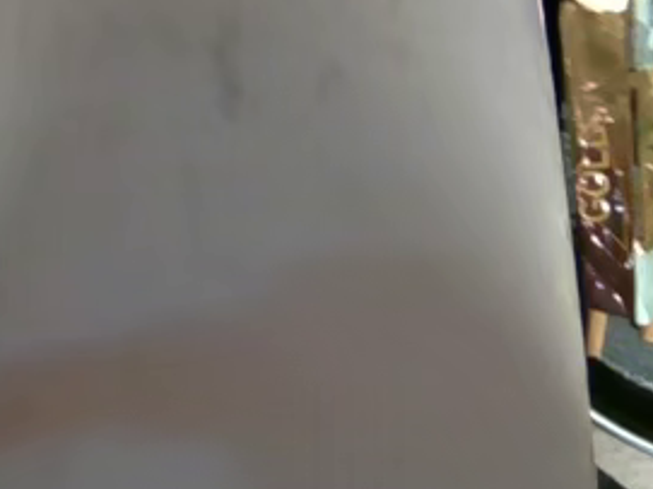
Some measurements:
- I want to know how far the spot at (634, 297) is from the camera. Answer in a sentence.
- The range from the camera to the spot at (634, 297) is 9.9 in.
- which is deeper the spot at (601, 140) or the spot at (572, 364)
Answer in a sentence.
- For the spot at (601, 140) versus the spot at (572, 364), the deeper object is the spot at (601, 140).
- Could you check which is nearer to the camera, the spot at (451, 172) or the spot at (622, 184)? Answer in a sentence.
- Of the spot at (622, 184) and the spot at (451, 172), the one nearer the lens is the spot at (451, 172).
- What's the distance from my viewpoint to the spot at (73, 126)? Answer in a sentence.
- The spot at (73, 126) is at a depth of 2.4 in.
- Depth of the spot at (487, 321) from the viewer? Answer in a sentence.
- Along the camera's viewing axis, the spot at (487, 321) is 2.6 in out.
